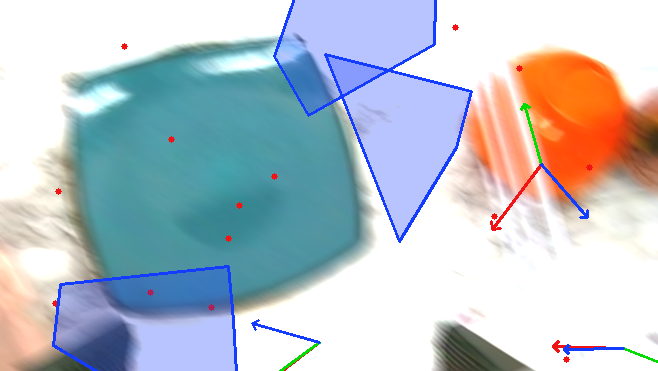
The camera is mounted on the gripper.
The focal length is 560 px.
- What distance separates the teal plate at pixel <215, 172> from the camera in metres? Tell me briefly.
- 0.382 m from the camera.
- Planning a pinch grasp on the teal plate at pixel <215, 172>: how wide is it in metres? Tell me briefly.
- About 0.193 m across.
